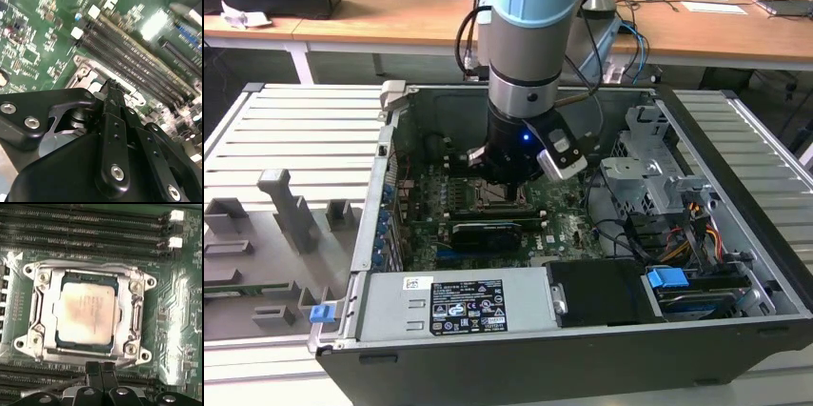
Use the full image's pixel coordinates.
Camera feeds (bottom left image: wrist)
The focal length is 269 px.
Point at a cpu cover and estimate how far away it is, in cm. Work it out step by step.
Position in the image: (46, 298)
Endpoints: (30, 308), (142, 316)
Apparent span = sqrt((142 - 30)^2 + (316 - 308)^2) = 112 px
Real span ≈ 8.3 cm
Depth = focal length * real span / apparent span = 269 * 8.3 / 112 = 19.9 cm
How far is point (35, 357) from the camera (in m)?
0.197
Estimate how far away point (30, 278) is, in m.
0.205
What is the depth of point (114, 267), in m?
0.206
